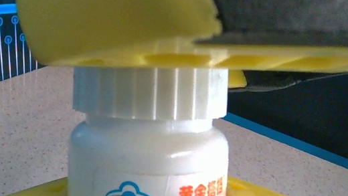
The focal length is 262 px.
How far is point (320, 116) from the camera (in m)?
0.54
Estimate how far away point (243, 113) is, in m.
0.62
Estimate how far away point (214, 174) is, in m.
0.06
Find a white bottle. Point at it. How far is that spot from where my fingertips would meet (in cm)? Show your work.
Where the fingertips would meet: pixel (142, 189), depth ≈ 9.3 cm
White bottle: pixel (149, 188), depth ≈ 5.2 cm
Forward = object depth − fingertip depth = 5.2 − 9.3 = -4.1 cm
Right of the fingertips ≈ 0.1 cm
Down from the fingertips ≈ -1.5 cm
Total distance = √(forward² + right² + down²) = √((-4.1)² + 0.1² + (-1.5)²) = 4.4 cm
